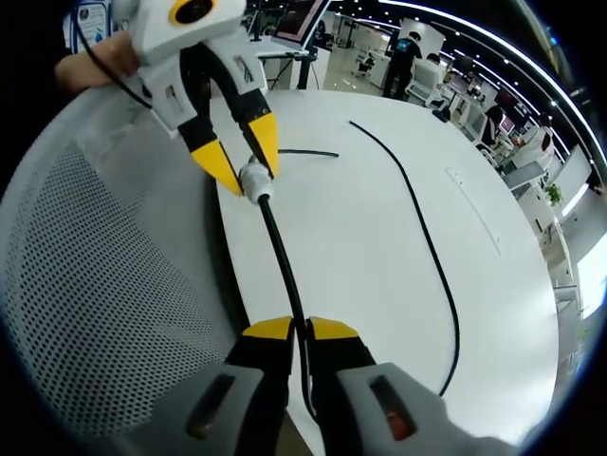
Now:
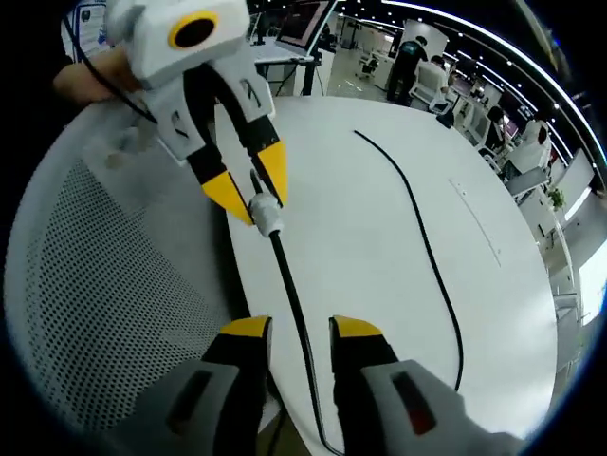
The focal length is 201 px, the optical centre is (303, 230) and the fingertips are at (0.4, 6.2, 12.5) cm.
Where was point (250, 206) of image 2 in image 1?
[240, 176]
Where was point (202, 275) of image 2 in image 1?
[197, 268]
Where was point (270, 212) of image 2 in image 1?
[260, 178]
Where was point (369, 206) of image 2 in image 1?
[366, 194]
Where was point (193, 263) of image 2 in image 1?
[188, 257]
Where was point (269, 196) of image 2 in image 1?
[260, 165]
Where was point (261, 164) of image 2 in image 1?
[252, 135]
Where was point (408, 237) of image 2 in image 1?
[405, 227]
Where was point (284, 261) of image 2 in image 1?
[276, 231]
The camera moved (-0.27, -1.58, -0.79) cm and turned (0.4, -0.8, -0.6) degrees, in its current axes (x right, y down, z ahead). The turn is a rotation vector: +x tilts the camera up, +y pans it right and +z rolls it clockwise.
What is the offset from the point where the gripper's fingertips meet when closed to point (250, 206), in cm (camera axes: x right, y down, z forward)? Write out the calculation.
In image 1: (240, 176)
Lens distortion: too large to triangulate
Estimated depth ≈ 14.2 cm
Right of the camera ≈ -3.9 cm
Down from the camera ≈ -1.7 cm
From the fingertips = (right, down, depth) - fingertips = (-3.9, -1.7, 14.2) - (0.4, 6.2, 12.5) = (-4.3, -7.9, 1.7) cm
Between the fingers? no
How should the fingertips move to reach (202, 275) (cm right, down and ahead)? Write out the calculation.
In image 1: (197, 268)
Lens distortion: too large to triangulate
Estimated depth ≈ 22.5 cm
Right of the camera ≈ -12.7 cm
Down from the camera ≈ 5.6 cm
From the fingertips = (right, down, depth) - fingertips = (-12.7, 5.6, 22.5) - (0.4, 6.2, 12.5) = (-13.1, -0.6, 10.0) cm
Between the fingers? no
